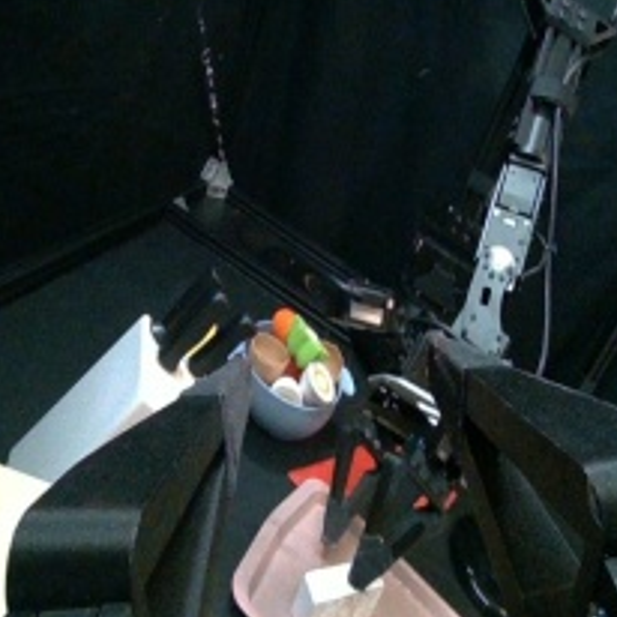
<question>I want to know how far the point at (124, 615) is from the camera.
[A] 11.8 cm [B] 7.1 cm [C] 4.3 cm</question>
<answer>B</answer>
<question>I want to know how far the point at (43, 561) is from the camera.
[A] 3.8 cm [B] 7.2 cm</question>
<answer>B</answer>
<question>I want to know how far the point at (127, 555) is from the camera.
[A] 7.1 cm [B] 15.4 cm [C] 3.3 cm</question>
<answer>A</answer>
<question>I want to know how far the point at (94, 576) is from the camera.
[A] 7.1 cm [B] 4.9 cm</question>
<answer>A</answer>
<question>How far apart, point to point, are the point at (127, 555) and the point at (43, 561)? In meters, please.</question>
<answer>0.013 m</answer>
